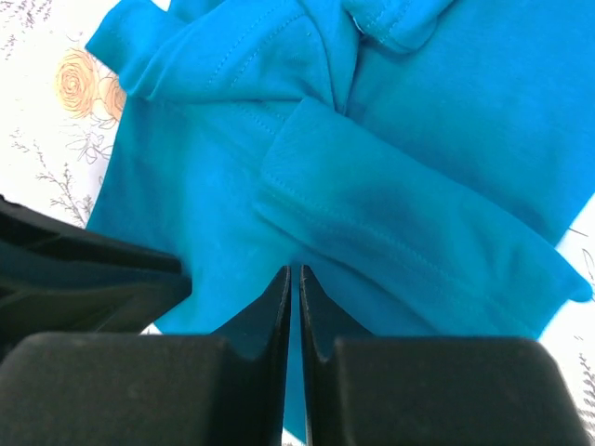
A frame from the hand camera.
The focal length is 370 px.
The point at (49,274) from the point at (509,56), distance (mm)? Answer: 171 millimetres
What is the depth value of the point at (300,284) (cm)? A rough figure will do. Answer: 12 centimetres
